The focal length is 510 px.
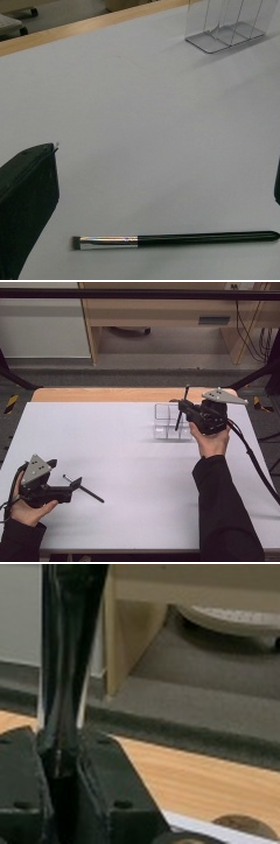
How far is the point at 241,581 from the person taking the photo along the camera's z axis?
1.390m

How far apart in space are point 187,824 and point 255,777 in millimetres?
98

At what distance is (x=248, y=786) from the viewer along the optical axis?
43.6 cm

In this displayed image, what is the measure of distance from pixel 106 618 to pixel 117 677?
0.231m

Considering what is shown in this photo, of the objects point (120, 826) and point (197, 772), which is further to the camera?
point (197, 772)

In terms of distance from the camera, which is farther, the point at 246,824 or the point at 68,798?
the point at 246,824

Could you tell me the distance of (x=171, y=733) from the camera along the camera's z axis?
1508 mm

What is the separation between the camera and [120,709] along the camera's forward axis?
1608mm

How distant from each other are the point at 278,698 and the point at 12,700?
2.639 ft

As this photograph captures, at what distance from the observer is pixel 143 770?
443 mm

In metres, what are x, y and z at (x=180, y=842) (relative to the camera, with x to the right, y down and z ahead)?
(0.006, 0.020, 0.074)

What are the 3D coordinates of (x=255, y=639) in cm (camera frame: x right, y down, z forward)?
(39.0, -22.4, 198.2)

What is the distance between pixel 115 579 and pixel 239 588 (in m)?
0.321

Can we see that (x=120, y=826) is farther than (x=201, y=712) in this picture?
No

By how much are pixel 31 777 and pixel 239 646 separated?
6.231 ft

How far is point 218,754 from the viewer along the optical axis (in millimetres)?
1442

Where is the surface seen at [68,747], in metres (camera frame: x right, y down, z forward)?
(-0.013, 0.008, 0.092)

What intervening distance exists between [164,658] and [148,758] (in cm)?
143.8

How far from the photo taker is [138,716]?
62.14 inches

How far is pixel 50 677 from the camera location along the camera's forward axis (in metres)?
0.086

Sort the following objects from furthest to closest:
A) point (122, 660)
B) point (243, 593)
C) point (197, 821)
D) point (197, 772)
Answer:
point (122, 660) > point (243, 593) > point (197, 772) > point (197, 821)

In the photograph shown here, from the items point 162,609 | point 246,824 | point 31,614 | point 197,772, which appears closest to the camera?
point 246,824

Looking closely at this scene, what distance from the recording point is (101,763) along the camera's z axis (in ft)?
0.303
